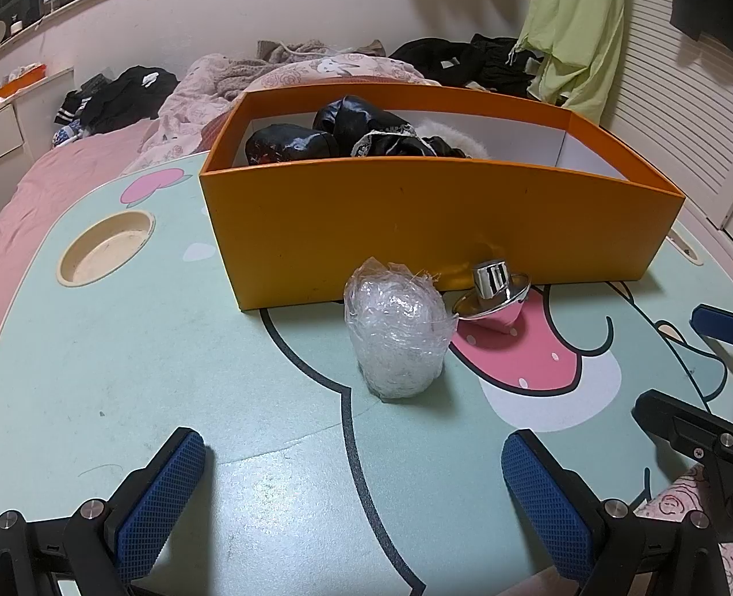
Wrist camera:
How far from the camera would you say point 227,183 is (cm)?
10 centimetres.
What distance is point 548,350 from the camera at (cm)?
14 centimetres.
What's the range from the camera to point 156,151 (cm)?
56 centimetres.
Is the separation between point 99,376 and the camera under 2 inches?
No.
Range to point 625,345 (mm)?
144 millimetres.
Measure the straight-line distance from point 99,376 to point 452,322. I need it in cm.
15 centimetres.
